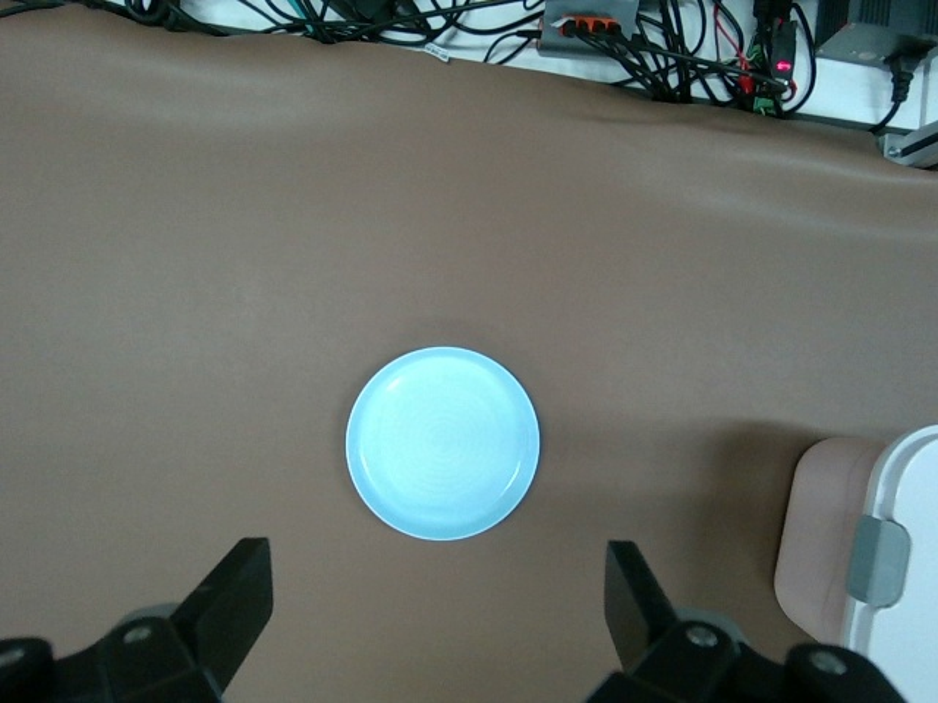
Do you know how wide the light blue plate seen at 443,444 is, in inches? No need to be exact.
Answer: 7 inches
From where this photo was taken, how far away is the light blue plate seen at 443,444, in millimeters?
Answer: 561 millimeters
